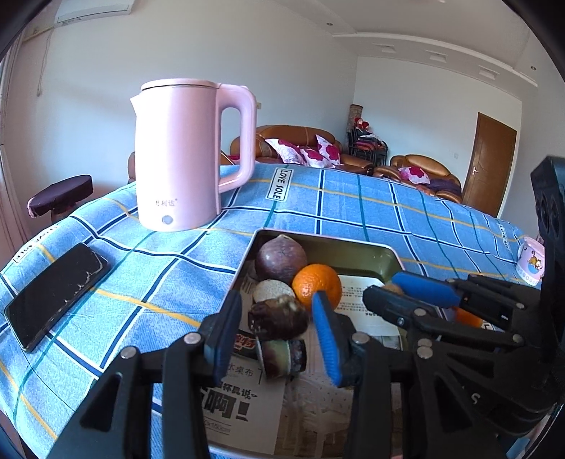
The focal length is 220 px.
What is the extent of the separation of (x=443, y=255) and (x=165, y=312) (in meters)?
0.404

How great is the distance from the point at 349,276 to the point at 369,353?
0.174 meters

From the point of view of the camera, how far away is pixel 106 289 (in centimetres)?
16.9

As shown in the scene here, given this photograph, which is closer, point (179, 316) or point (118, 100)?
point (179, 316)

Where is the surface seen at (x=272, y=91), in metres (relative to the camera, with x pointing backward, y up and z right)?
(-2.510, 1.834, -0.118)

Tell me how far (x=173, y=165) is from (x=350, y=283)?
0.262 meters

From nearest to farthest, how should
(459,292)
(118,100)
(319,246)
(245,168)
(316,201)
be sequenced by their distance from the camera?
1. (459,292)
2. (319,246)
3. (245,168)
4. (316,201)
5. (118,100)

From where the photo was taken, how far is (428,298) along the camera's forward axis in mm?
127

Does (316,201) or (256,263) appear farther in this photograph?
(316,201)

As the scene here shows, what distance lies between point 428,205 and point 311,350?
1.368ft

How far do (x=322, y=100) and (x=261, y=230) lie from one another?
12.420ft

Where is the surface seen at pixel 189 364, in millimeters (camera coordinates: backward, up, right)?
(-61, -46, -32)

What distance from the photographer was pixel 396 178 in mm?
2928

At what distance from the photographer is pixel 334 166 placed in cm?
270.8

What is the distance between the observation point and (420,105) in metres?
3.033

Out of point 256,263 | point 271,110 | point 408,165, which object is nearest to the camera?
point 256,263

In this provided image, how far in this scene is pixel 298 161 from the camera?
88.06 inches

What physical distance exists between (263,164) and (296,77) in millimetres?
3054

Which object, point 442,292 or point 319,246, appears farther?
point 319,246

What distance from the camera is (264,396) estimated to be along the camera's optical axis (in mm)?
113

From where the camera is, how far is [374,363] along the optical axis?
60mm

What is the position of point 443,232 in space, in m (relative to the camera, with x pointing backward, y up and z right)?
(-0.359, 0.000, 0.325)

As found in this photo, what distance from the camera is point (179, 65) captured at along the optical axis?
155.3cm
